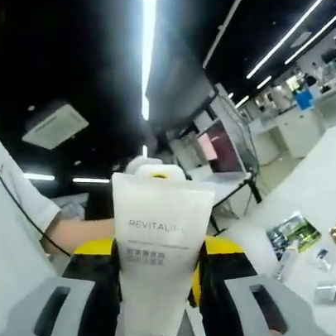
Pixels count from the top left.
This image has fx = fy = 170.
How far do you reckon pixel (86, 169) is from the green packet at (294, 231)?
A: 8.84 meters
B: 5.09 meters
B

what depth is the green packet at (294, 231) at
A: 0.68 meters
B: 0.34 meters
B

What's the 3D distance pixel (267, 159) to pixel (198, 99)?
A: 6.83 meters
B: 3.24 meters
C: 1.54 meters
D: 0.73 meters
B

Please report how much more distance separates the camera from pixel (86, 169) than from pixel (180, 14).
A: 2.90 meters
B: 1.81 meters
A

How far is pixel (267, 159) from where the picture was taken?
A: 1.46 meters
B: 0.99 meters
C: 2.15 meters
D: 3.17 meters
D

